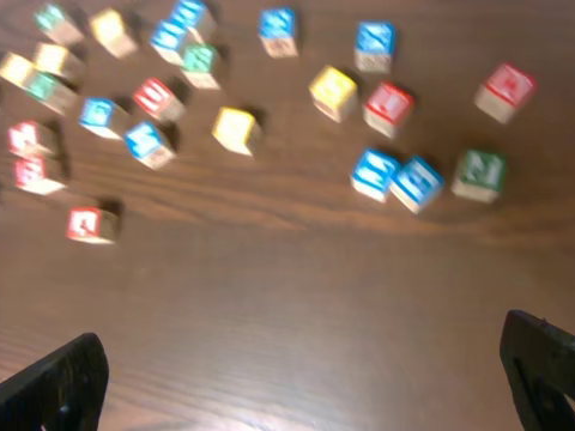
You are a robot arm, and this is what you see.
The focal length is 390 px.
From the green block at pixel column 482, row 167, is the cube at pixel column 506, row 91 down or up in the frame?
up
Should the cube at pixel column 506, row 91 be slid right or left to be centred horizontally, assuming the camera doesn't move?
left
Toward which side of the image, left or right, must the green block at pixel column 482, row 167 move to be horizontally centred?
left
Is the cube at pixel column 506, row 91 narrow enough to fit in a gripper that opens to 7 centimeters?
yes
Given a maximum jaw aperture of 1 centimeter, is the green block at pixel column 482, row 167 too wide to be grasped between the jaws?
yes
